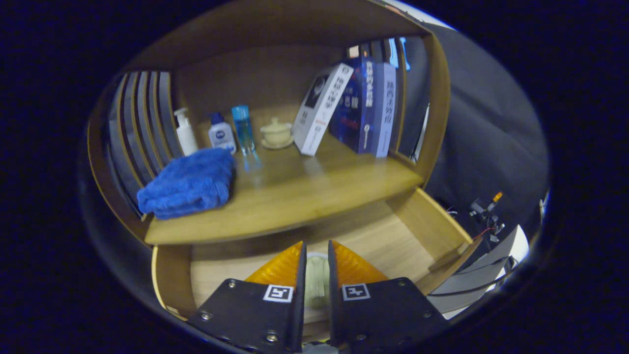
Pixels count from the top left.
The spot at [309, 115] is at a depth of 331 mm.
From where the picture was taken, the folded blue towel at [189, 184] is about 179 mm away.
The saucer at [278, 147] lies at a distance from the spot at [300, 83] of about 235 mm.
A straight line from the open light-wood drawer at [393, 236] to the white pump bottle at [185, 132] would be 550 mm long.
